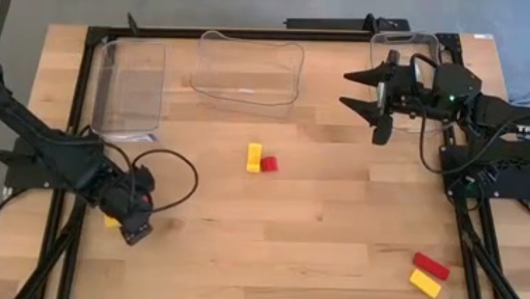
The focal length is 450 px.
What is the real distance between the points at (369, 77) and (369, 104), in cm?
6.9
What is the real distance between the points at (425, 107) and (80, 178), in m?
0.62
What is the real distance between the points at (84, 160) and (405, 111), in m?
0.58
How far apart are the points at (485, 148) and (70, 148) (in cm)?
79.1
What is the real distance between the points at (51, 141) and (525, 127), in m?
0.80
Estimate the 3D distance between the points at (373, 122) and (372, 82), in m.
0.09
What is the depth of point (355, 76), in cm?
86.9
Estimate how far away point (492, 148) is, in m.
0.89
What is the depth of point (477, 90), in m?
0.74
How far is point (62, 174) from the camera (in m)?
0.74
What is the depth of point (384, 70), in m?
0.85
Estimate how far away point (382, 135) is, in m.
0.80
